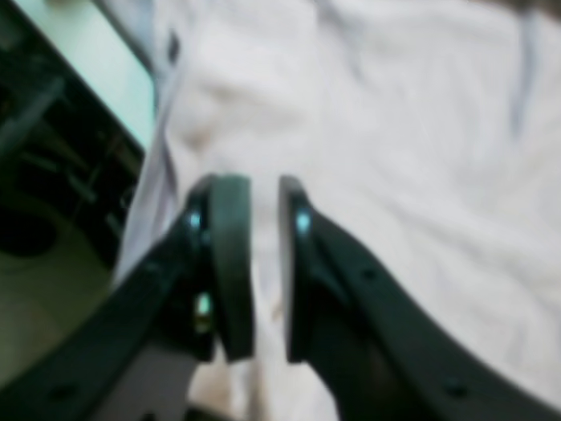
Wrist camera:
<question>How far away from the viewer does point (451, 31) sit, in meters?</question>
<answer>0.204 m</answer>
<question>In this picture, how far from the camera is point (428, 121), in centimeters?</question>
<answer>19.7 cm</answer>
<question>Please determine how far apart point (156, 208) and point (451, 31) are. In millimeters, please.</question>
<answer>155 mm</answer>
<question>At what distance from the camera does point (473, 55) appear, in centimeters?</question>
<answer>20.1 cm</answer>
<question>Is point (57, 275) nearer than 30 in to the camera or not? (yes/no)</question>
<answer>no</answer>
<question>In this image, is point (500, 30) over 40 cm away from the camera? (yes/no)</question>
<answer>no</answer>
